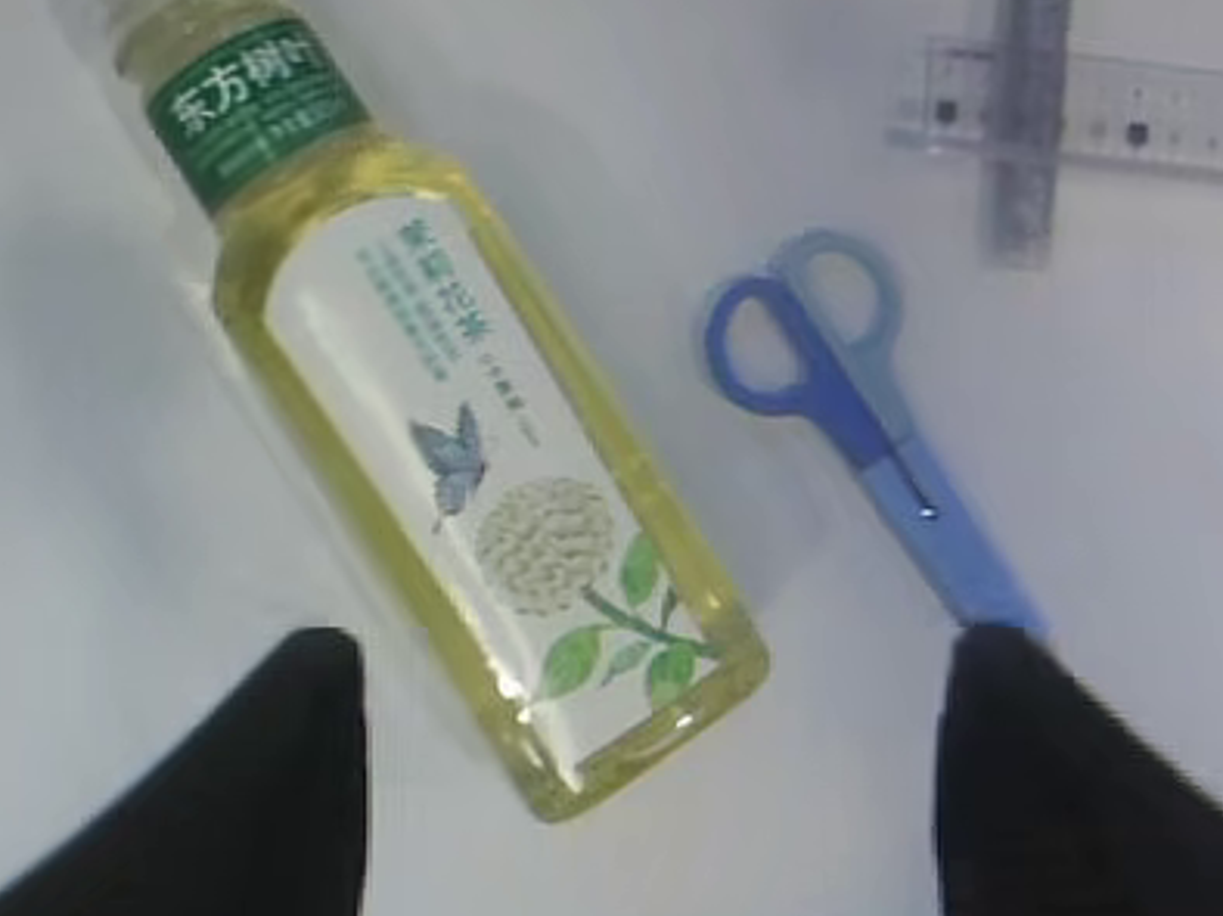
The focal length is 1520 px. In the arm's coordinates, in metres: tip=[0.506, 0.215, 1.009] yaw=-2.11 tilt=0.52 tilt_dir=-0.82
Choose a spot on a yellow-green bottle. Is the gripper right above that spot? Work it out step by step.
Yellow-green bottle: pixel (436, 352)
Spot straight below the gripper: (497, 613)
Error right in the picture ~ -0.013 m
Error up in the picture ~ 0.051 m
Picture right, in the arm's axes = (cos(yaw), sin(yaw)) = (cos(-2.11), sin(-2.11)) = (-0.513, -0.858)
Picture up, in the arm's axes = (-sin(yaw), cos(yaw)) = (0.858, -0.513)
Move = error right * picture right + error up * picture up = -0.013 * (-0.513, -0.858) + 0.051 * (0.858, -0.513) = (0.050, -0.015) m
New position = tip + move = (0.506, 0.215) + (0.050, -0.015) = (0.556, 0.200) m
Distance to move = sqrt(0.050**2 + (-0.015)**2) = 0.052 m
Lined up (within 0.02 m)? 0.052 >= 0.02, so no
